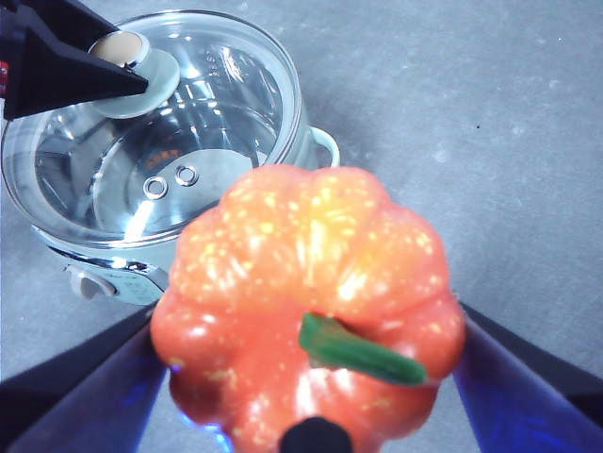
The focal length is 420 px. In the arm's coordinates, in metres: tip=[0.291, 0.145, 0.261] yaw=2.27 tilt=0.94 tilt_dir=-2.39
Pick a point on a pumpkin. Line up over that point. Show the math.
Pumpkin: pixel (301, 274)
Going straight down, the gripper lands at: (308, 307)
Offset right in the image ≈ 0.001 m
Offset up in the image ≈ -0.011 m (measured in the arm's xy plane; from this camera angle, the point appears above the landing spot)
Image right, in the arm's axes = (cos(yaw), sin(yaw)) = (cos(2.27), sin(2.27)) = (-0.644, 0.765)
Image up, in the arm's axes = (-sin(yaw), cos(yaw)) = (-0.765, -0.644)
Move = offset right × image right + offset up × image up = 0.001 × (-0.644, 0.765) + (-0.011) × (-0.765, -0.644) = (0.008, 0.008) m
Target = tip + move = (0.291, 0.145) + (0.008, 0.008) = (0.299, 0.153) m
Distance to move = √(0.008² + 0.008²) = 0.011 m
Lined up to begin with (within 0.02 m)? 0.011 < 0.02, so yes
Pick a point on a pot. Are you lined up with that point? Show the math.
Pot: pixel (142, 124)
Going straight down, the gripper lands at: (308, 307)
Offset right in the image ≈ -0.183 m
Offset up in the image ≈ 0.270 m
Image right, in the arm's axes = (cos(yaw), sin(yaw)) = (cos(2.27), sin(2.27)) = (-0.644, 0.765)
Image up, in the arm's axes = (-sin(yaw), cos(yaw)) = (-0.765, -0.644)
Move = offset right × image right + offset up × image up = -0.183 × (-0.644, 0.765) + 0.270 × (-0.765, -0.644) = (-0.089, -0.314) m
Target = tip + move = (0.291, 0.145) + (-0.089, -0.314) = (0.202, -0.169) m
Distance to move = √((-0.089)² + (-0.314)²) = 0.326 m
Lined up (within 0.02 m)? 0.326 ≥ 0.02, so no
